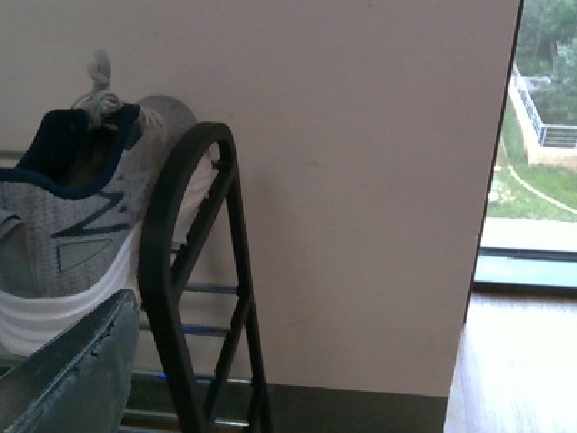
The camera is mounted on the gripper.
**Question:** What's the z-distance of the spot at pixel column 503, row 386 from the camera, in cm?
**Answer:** 92.9 cm

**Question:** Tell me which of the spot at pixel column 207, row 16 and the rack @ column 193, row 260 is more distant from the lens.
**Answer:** the spot at pixel column 207, row 16

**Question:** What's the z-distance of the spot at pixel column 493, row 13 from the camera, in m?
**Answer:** 0.446 m

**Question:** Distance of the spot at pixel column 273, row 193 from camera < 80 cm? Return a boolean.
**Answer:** true

